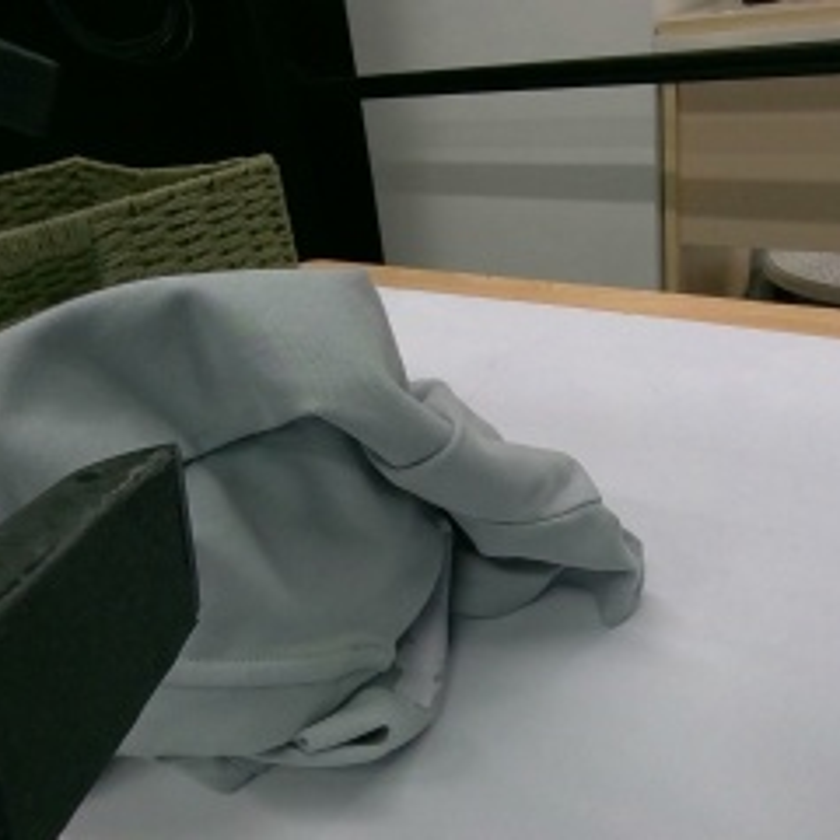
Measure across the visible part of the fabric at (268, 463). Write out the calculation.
Real span: about 14.8 cm
Endpoints: (166, 282), (419, 730)
Span in the image = sqrt((419 - 166)^2 + (730 - 282)^2) = 515 px
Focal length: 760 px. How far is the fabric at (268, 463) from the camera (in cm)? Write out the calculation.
Distance from the camera = focal length * real span / span in the image = 760 * 14.8 / 515 = 21.8 cm
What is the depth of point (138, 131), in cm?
148.5
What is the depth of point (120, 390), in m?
0.208
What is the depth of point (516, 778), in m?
0.218
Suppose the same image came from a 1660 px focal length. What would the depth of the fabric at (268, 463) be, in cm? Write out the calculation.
Distance from the camera = focal length * real span / span in the image = 1660 * 14.8 / 515 = 47.7 cm
